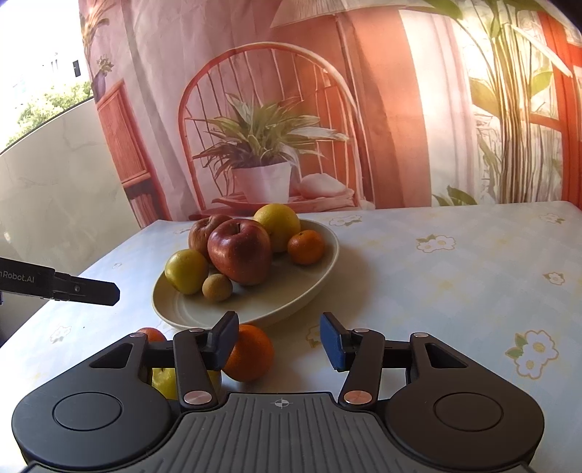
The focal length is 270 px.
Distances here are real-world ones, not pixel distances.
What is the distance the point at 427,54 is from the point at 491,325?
0.40 metres

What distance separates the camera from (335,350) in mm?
105

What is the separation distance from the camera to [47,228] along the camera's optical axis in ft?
2.55

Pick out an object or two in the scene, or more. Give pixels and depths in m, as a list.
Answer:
- bench [455, 276]: 0.202 m
- mandarin [251, 352]: 0.145 m
- plate [320, 287]: 0.209 m

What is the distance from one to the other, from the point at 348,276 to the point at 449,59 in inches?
15.22

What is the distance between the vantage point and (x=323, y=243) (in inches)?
10.44

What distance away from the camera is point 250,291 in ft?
0.84

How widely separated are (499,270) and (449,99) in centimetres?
30.5

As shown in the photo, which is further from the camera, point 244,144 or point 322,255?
point 244,144

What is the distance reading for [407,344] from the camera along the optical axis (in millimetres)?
85

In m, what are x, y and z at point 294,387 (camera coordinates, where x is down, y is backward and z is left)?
(0.084, -0.158, -0.009)

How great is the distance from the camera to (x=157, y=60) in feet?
1.51

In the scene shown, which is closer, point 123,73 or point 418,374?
point 418,374

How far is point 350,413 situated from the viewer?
5.0cm

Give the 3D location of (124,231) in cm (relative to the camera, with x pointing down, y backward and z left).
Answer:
(-9.3, -96.3, 61.8)

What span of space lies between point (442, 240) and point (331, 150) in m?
0.27

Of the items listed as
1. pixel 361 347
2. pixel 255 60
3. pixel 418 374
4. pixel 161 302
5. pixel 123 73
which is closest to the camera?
pixel 418 374

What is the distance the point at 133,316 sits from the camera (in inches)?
10.88
